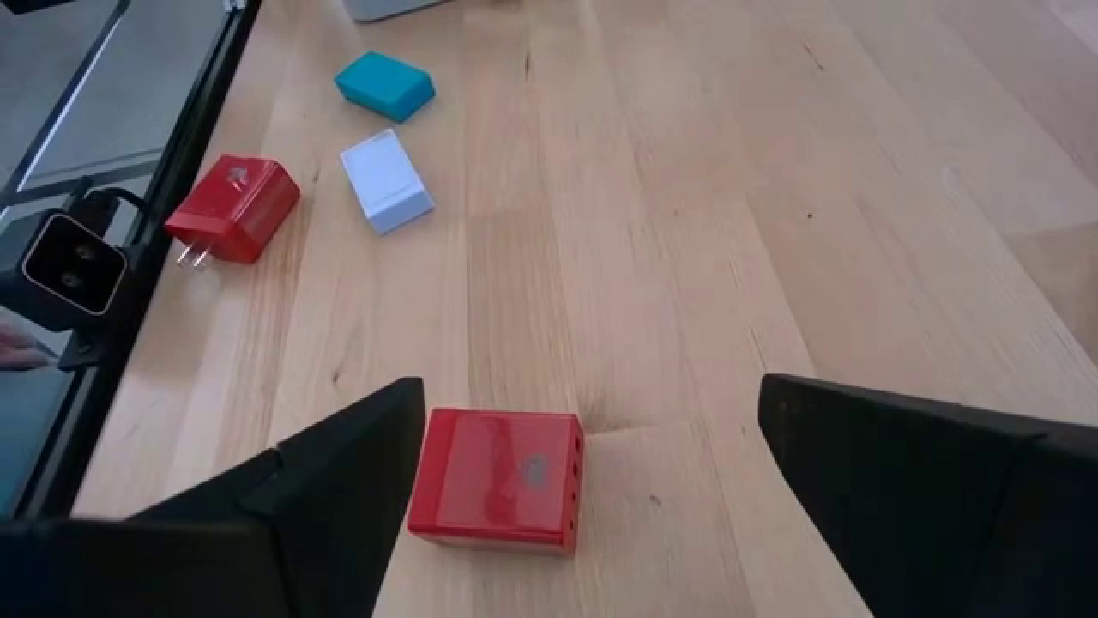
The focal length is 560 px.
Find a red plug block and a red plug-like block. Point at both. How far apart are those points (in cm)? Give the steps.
Red plug block: at (237, 205), depth ~ 30.0 cm
Red plug-like block: at (501, 460), depth ~ 19.4 cm
Difference across the image ~ 18.7 cm
Depth difference = 30.0 - 19.4 = 10.6 cm
Distance = sqrt(difference across the image**2 + depth difference**2) = sqrt(18.7**2 + 10.6**2) = 21.5 cm
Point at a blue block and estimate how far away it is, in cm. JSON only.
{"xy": [383, 84], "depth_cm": 35.8}
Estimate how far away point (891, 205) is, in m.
0.26
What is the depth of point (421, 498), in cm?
19.3
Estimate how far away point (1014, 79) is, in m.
0.28
